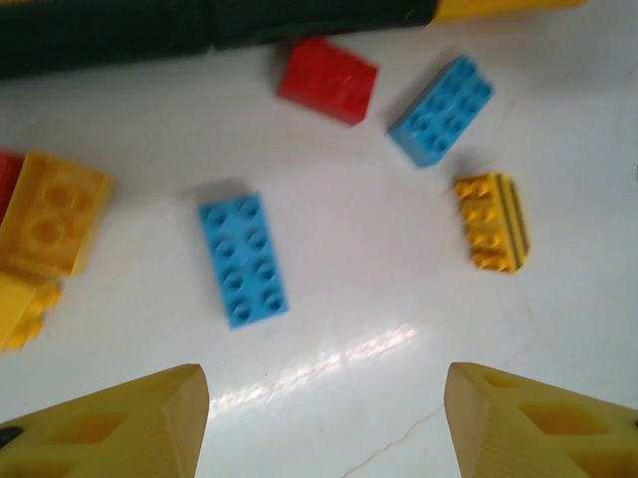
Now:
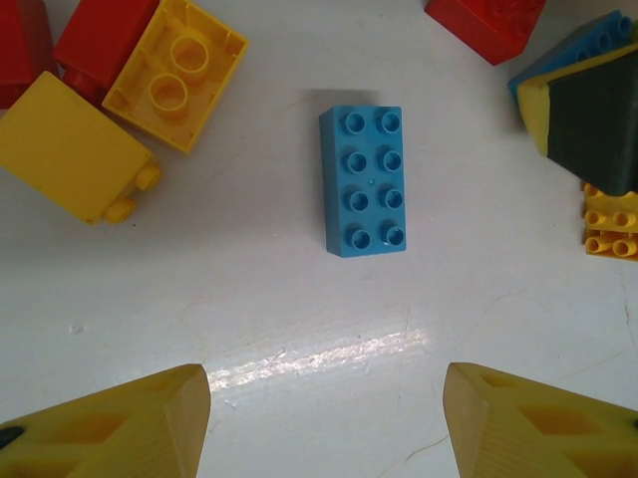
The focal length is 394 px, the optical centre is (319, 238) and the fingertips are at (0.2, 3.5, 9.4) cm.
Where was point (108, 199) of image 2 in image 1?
[8, 332]
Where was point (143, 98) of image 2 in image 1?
[24, 240]
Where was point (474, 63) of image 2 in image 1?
[335, 127]
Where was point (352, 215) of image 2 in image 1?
[232, 292]
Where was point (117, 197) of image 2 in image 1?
[14, 329]
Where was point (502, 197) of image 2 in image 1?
[383, 237]
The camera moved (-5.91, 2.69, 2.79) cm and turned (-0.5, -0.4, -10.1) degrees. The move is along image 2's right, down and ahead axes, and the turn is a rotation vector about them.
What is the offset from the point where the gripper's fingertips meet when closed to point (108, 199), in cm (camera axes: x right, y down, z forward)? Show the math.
Match in image 1: (8, 332)
Lens distortion: small
With the camera's turn undone = (8, 332) rotated by (0.5, 0.4, 10.1) degrees = (2, 273)
Parallax in x = 2 - 108 = -106 px
Pixels from centre = 2 - 319 = -317 px
Depth = (focal length × move right - pixels from centre × move ahead) / parallax = (394 × (-5.91) - (-317) × 2.79) / (-106) = (-2328.54 - (-884.43)) / (-106) = -1444.11 / (-106) = 13.6 cm
Right of the camera = (x - centre x) × depth / focal length = (108 - 319) × 13.6 / 394 = -7.3 cm
Down from the camera = (y - centre y) × depth / focal length = (199 - 238) × 13.6 / 394 = -1.3 cm
Offset = (right, down, depth) - fingertips = (-7.3, -1.3, 13.6) - (0.2, 3.5, 9.4) = (-7.5, -4.8, 4.2) cm
Between the fingers? no
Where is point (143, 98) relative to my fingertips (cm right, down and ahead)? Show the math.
Match in image 1: (24, 240)
Lens distortion: small
With the camera's turn undone = (24, 240) rotated by (0.5, 0.4, 10.1) degrees = (33, 185)
Parallax in x = 33 - 143 = -110 px
Pixels from centre = 33 - 319 = -286 px
Depth = (focal length × move right - pixels from centre × move ahead) / parallax = (394 × (-5.91) - (-286) × 2.79) / (-110) = (-2328.54 - (-797.94)) / (-110) = -1530.6 / (-110) = 13.9 cm
Right of the camera = (x - centre x) × depth / focal length = (143 - 319) × 13.9 / 394 = -6.2 cm
Down from the camera = (y - centre y) × depth / focal length = (98 - 238) × 13.9 / 394 = -4.9 cm
Offset = (right, down, depth) - fingertips = (-6.2, -4.9, 13.9) - (0.2, 3.5, 9.4) = (-6.4, -8.4, 4.5) cm
Between the fingers? no
